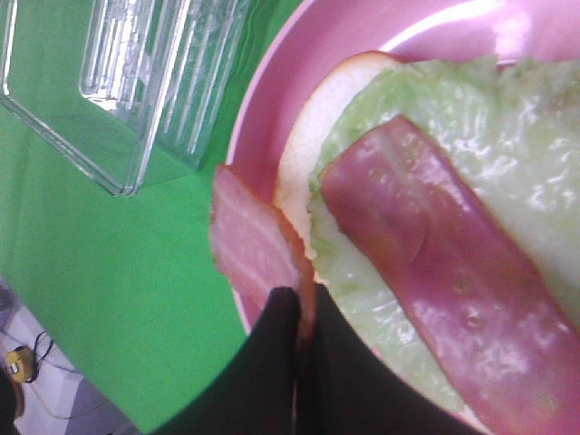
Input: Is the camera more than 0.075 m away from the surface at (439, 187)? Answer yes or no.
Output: Yes.
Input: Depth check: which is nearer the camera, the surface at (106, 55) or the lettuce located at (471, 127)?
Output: The lettuce located at (471, 127) sits closer.
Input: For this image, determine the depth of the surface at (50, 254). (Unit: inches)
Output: The depth is 14.0 in.
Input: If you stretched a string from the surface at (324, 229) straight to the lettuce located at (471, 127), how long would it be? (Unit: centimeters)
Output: Roughly 6.2 cm.
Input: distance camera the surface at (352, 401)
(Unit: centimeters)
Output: 6.8 cm from the camera.
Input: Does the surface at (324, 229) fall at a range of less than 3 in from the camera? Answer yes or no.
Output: No.
